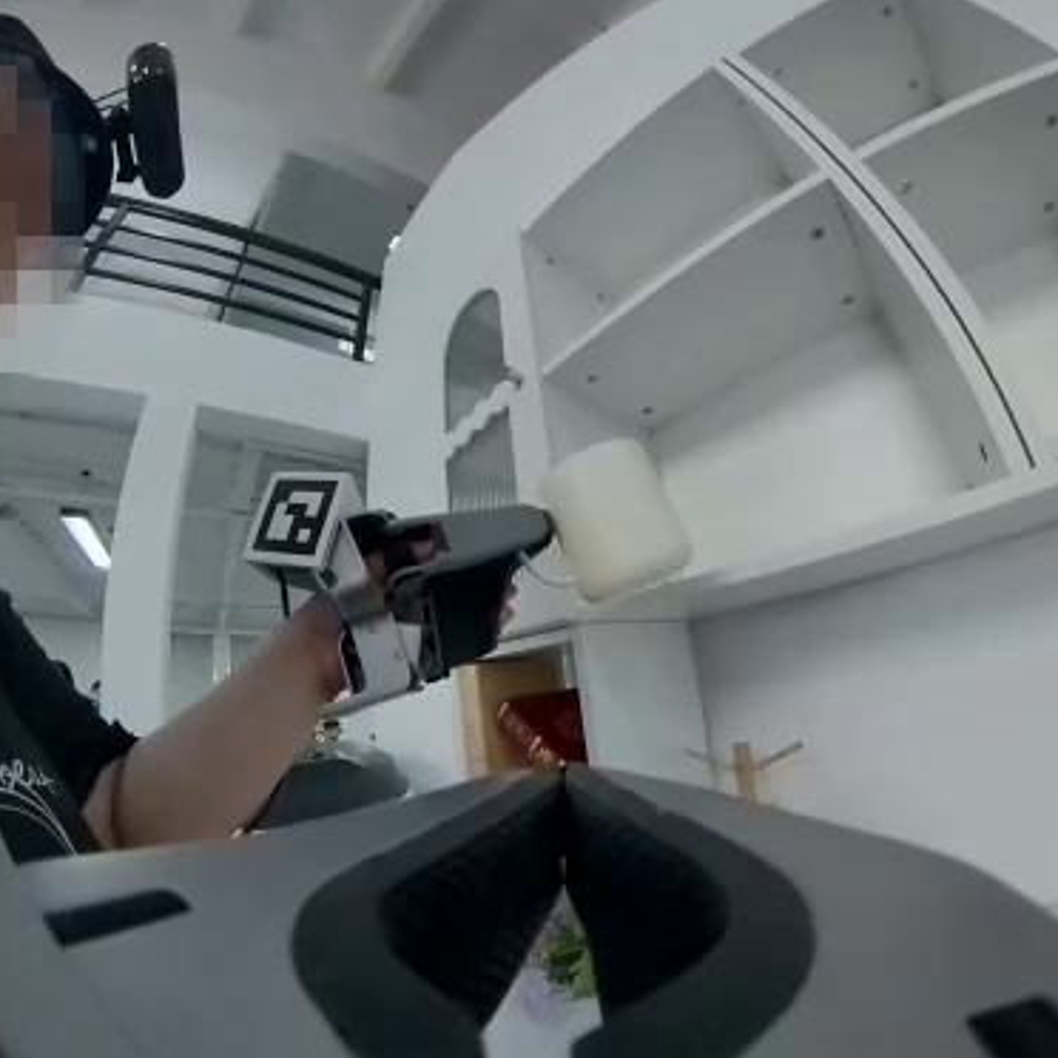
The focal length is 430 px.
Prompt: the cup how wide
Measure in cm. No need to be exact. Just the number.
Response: 8

